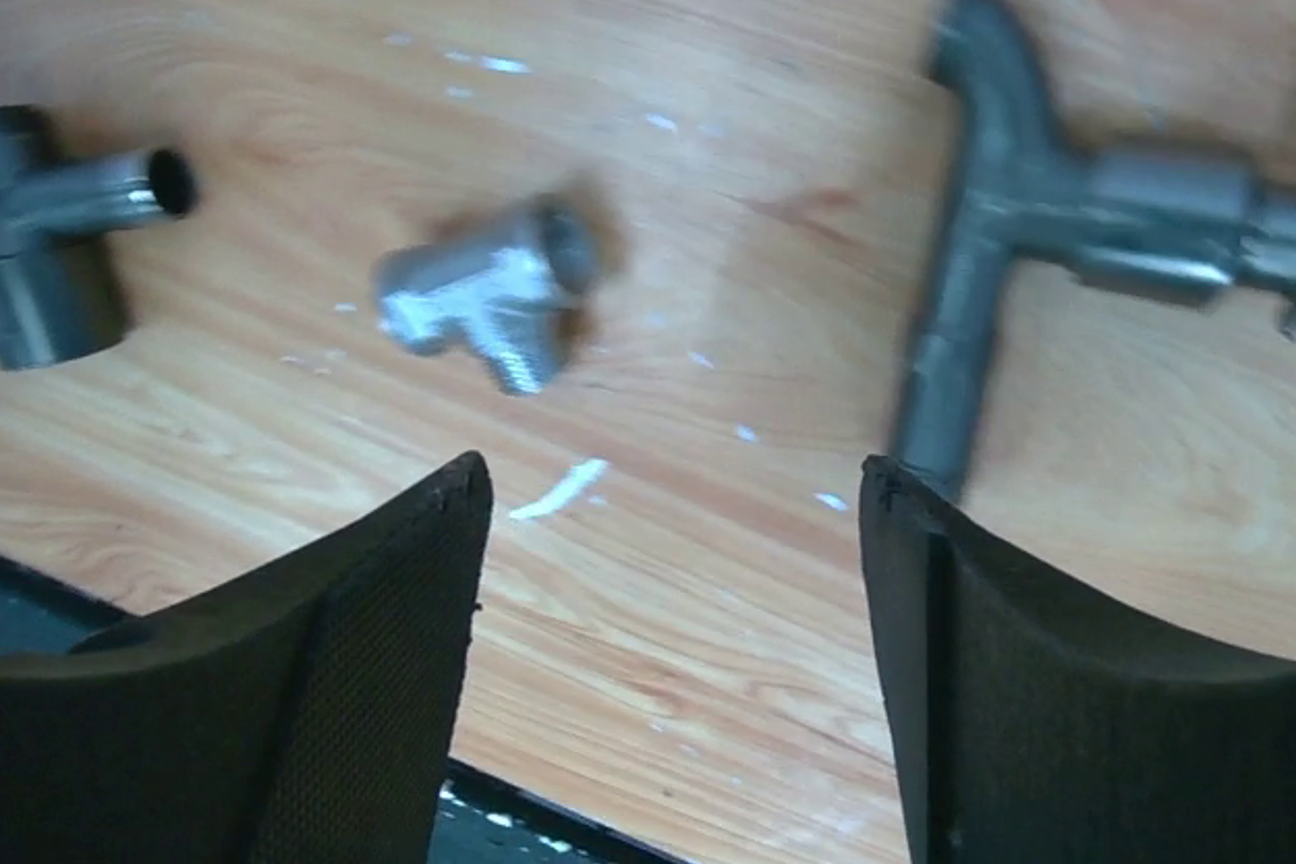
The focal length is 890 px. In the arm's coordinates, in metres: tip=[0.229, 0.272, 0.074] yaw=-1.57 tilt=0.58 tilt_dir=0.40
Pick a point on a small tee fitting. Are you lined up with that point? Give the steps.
Small tee fitting: pixel (480, 291)
Going straight down, the gripper lands at: (757, 359)
Error right in the image ≈ -0.056 m
Error up in the image ≈ 0.019 m
Image right, in the arm's axes = (cos(yaw), sin(yaw)) = (cos(-1.57), sin(-1.57)) = (0.001, -1.000)
Image up, in the arm's axes = (-sin(yaw), cos(yaw)) = (1.000, 0.001)
Move = error right × image right + error up × image up = -0.056 × (0.001, -1.000) + 0.019 × (1.000, 0.001) = (0.019, 0.056) m
Goal = tip + move = (0.229, 0.272) + (0.019, 0.056) = (0.248, 0.328) m
Distance to move = √(0.019² + 0.056²) = 0.059 m
Lined up (within 0.02 m)? 0.059 ≥ 0.02, so no
